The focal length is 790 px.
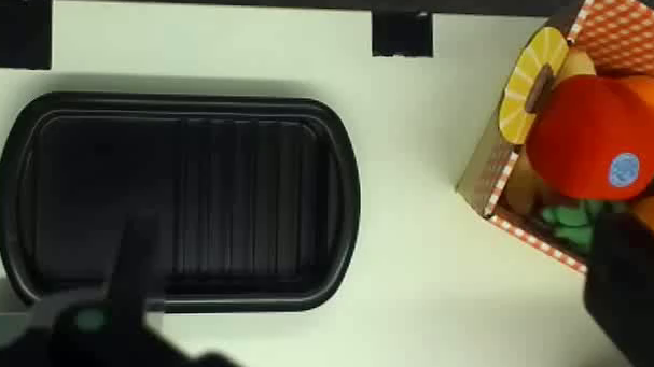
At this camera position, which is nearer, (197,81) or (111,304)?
(111,304)

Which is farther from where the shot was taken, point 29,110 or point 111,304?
point 29,110

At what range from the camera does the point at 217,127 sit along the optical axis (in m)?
0.57

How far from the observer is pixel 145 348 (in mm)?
105

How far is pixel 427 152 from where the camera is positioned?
2.054 ft

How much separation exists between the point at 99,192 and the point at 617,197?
35.0 centimetres

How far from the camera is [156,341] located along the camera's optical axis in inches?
4.29

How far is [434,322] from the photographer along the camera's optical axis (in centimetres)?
63.9

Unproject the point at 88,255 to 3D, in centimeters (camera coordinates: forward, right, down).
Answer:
(54.7, -16.9, 5.2)

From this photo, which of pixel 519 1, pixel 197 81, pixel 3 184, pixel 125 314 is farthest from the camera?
pixel 519 1

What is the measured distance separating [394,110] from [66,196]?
0.26 metres

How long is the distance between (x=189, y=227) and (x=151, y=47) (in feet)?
0.44

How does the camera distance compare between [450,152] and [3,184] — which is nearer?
[3,184]

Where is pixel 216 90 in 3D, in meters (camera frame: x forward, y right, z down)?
(0.576, -0.082, -0.068)

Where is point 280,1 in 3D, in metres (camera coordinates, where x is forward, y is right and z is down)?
(1.349, -0.080, -0.314)

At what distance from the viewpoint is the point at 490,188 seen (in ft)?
1.80

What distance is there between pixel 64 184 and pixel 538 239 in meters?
0.32

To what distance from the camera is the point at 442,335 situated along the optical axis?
642mm

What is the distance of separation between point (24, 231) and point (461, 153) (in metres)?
0.34

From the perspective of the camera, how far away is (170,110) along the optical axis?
552 millimetres

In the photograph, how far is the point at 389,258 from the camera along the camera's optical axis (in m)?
0.62

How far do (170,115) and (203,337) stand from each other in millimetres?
165

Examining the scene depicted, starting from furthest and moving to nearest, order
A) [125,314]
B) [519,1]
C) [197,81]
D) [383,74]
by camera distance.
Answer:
[519,1] > [383,74] > [197,81] > [125,314]
